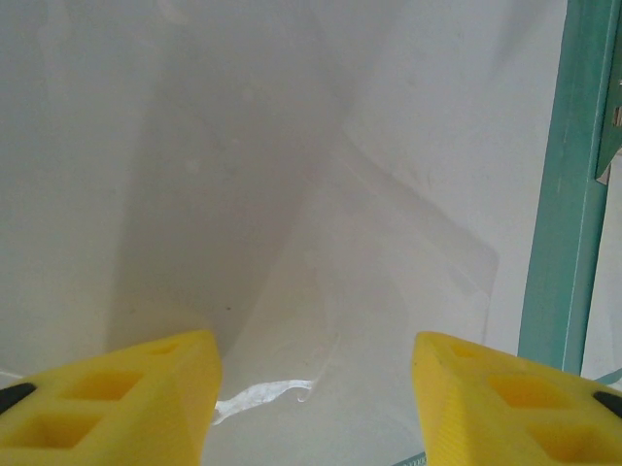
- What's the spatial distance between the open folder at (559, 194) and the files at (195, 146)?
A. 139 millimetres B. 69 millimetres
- A.
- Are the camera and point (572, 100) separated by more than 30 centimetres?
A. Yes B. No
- B.
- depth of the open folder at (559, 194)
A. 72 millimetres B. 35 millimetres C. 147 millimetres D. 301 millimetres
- C.
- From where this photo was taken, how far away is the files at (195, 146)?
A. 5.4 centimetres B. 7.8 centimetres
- B.
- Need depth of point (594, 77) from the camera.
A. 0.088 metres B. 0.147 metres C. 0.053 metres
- B.
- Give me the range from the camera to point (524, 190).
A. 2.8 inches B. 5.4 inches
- B.
